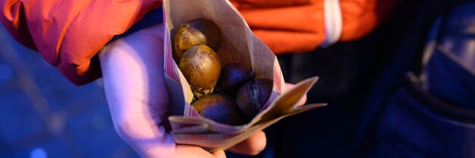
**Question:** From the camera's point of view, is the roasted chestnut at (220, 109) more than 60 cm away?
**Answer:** Nope

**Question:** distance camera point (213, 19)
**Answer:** 40.9 cm

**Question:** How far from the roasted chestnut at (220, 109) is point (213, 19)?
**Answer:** 6.8 cm

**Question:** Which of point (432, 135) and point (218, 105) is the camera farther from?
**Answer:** Point (432, 135)

